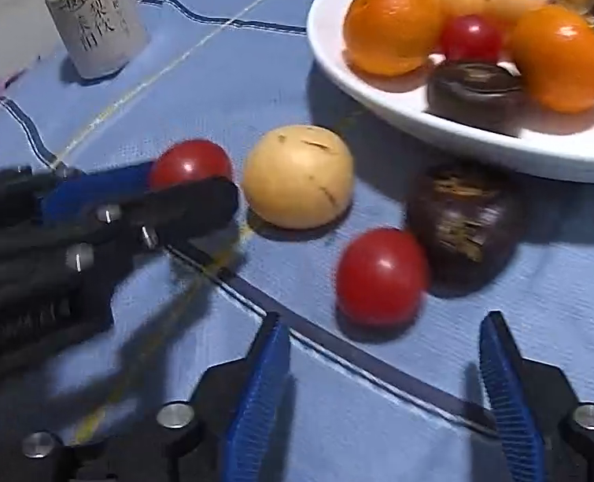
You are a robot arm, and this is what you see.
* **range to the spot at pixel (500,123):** 6.2in
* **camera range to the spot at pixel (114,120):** 11.1in
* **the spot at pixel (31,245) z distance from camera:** 4.0in
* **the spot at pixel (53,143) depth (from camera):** 11.3in
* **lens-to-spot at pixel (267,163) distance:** 6.8in
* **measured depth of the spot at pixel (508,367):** 3.6in
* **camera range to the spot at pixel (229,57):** 11.6in
